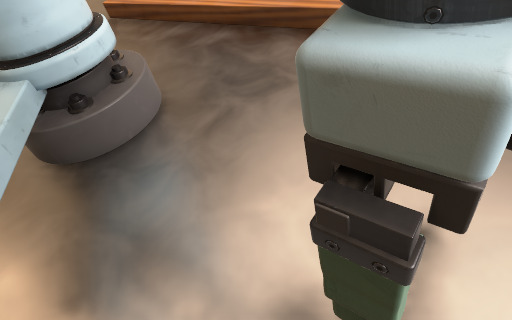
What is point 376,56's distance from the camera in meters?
0.073

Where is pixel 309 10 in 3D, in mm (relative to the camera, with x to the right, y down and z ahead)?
(69, -194, 435)

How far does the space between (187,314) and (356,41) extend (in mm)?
193

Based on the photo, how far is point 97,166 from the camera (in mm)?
335

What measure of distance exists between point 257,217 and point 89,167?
0.191 metres

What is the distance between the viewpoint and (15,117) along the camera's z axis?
263 mm

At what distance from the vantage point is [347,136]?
0.091 metres

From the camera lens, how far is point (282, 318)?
19.7 cm

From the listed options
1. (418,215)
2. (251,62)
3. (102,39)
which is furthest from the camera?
(251,62)

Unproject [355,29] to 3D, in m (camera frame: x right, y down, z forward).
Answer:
(0.024, -0.032, 0.082)

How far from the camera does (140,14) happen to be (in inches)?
24.05

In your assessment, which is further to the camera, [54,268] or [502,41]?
[54,268]

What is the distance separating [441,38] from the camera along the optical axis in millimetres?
72

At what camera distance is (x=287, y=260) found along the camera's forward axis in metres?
0.222

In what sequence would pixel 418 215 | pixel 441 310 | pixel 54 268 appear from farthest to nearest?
1. pixel 54 268
2. pixel 441 310
3. pixel 418 215

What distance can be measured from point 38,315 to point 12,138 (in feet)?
0.424

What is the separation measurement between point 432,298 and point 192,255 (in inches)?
6.04

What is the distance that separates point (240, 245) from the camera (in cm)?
23.7

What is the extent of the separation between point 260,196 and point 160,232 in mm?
82

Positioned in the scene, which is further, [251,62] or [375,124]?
[251,62]

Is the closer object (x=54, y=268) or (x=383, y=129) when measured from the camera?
(x=383, y=129)

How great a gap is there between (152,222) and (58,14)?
198mm

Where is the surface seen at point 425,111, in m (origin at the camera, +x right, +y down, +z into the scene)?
(0.036, -0.010, 0.072)
